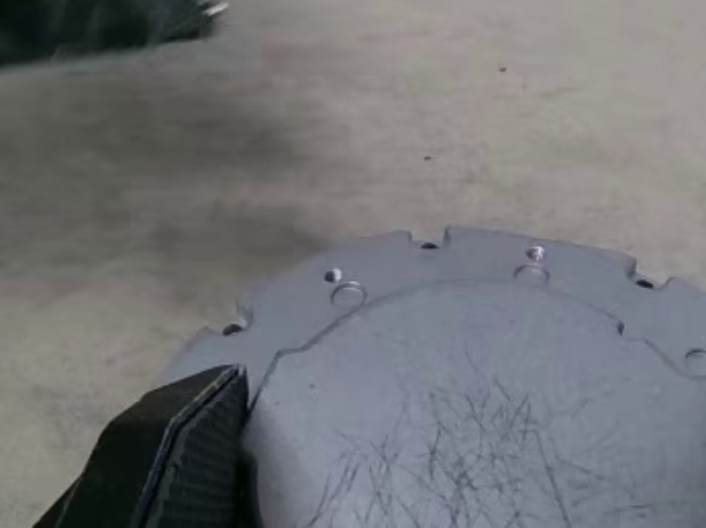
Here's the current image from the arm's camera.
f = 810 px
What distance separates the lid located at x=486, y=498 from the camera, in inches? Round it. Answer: 3 inches
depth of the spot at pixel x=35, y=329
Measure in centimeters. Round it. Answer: 15 centimeters
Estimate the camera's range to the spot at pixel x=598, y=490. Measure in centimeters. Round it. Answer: 9 centimeters
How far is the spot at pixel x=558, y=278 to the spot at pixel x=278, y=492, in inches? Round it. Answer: 2 inches
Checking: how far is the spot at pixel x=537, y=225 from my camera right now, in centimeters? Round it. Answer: 17 centimeters
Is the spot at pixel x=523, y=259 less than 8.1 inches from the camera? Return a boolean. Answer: true
